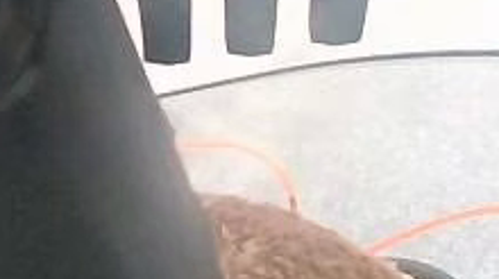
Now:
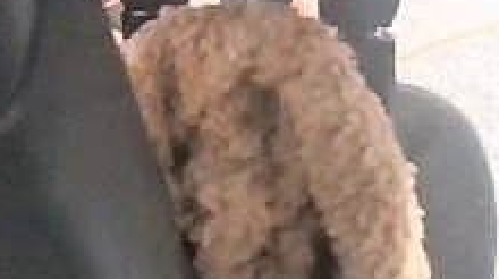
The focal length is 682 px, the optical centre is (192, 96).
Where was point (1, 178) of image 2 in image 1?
on the gripper
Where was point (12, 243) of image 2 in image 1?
on the gripper
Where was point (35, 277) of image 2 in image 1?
on the gripper
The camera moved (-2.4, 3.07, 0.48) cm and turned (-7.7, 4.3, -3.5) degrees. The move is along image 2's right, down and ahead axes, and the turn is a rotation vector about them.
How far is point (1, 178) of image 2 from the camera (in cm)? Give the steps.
In image 1: it moves with the camera, so can't triangulate
Depth by eye ~ 6.2 cm
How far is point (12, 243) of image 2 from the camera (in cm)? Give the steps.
In image 1: it moves with the camera, so can't triangulate
Depth by eye ~ 6.6 cm
